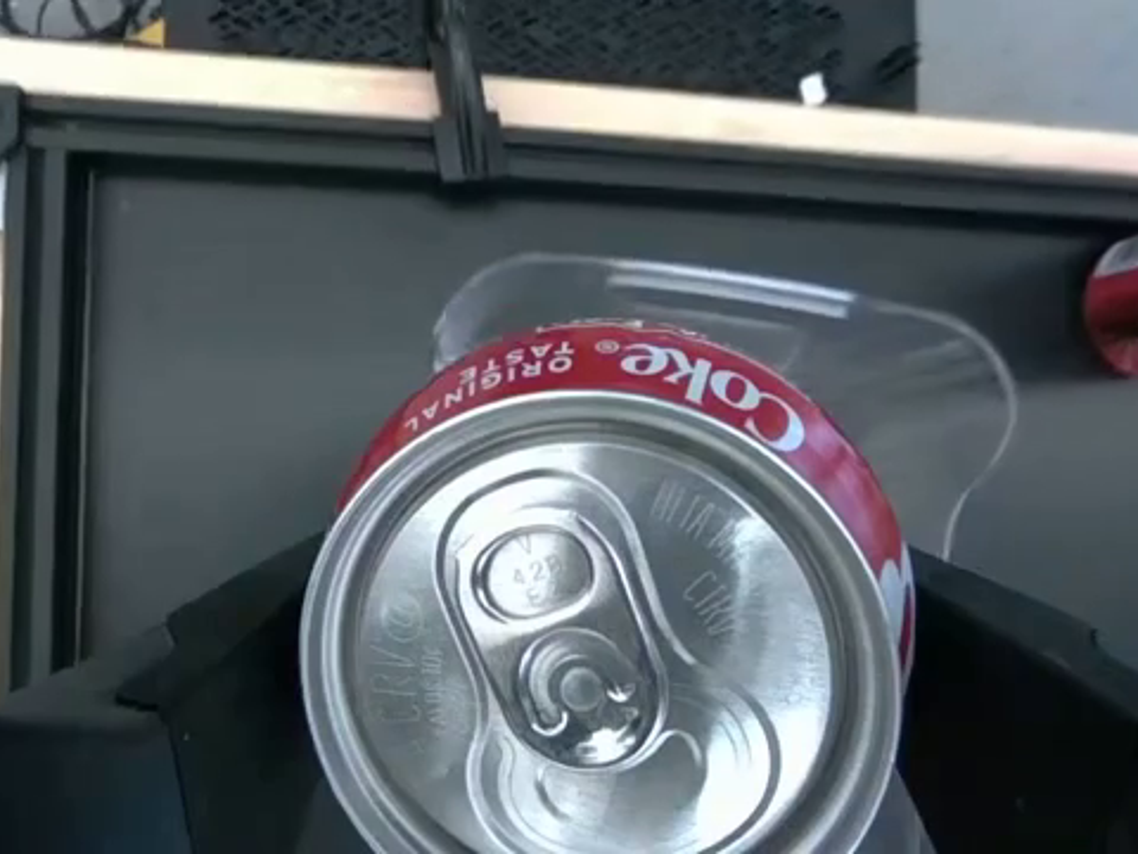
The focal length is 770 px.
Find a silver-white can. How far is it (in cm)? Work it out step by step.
Location: (608, 620)
Edge pixels: (311, 588), (909, 588)
Apparent size = 909 − 311 = 598 px
Real size ≈ 5.8 cm
Depth = focal length × real size / apparent size = 770 × 5.8 / 598 = 7.5 cm
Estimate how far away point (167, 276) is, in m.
0.289
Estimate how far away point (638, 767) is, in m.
0.074
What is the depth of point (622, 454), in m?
0.073
